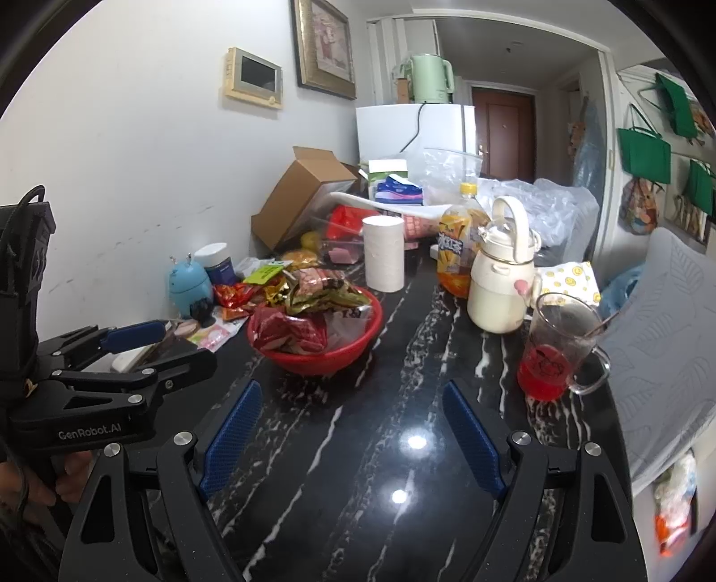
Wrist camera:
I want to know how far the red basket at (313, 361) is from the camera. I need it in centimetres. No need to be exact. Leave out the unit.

29

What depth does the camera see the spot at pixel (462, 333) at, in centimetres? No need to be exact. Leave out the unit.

39

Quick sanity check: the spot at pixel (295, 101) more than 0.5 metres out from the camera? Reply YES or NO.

YES

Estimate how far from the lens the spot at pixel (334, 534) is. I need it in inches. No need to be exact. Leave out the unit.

7

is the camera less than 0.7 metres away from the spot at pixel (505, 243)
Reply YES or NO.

YES

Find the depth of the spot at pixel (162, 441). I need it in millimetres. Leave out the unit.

251

